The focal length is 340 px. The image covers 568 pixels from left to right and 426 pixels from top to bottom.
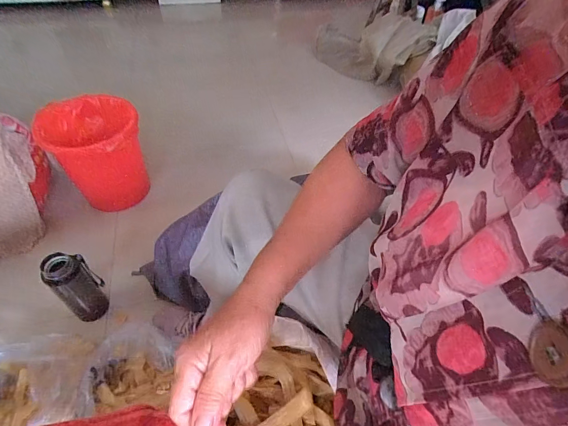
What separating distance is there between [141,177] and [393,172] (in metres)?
0.811

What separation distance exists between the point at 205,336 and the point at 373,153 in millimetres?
223

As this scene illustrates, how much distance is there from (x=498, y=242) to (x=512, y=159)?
50mm

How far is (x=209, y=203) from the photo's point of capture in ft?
2.572

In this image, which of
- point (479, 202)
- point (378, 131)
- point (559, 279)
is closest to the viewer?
point (559, 279)

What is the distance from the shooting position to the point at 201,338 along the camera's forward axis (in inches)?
10.62

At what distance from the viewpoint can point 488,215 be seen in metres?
0.205

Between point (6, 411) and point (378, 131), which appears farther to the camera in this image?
point (6, 411)

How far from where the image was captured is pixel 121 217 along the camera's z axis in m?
1.020

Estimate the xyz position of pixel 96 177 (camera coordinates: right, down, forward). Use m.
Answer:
(-0.491, -0.092, 0.887)

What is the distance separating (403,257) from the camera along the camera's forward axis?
10.39 inches

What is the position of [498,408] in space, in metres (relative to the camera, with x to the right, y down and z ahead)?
(0.119, 0.108, 0.187)

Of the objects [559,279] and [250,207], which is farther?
[250,207]

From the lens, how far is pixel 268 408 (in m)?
0.519

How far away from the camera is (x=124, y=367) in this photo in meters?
0.684

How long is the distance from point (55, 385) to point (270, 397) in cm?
38.8

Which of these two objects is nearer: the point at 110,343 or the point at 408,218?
the point at 408,218

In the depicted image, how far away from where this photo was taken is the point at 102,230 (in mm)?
988

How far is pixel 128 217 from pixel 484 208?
3.340ft

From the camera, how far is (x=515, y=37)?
197mm

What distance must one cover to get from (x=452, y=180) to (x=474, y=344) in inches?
4.52

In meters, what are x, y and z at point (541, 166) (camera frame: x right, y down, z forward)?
(0.136, -0.024, 0.178)

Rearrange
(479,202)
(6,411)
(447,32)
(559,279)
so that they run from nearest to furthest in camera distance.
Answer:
(559,279)
(479,202)
(6,411)
(447,32)
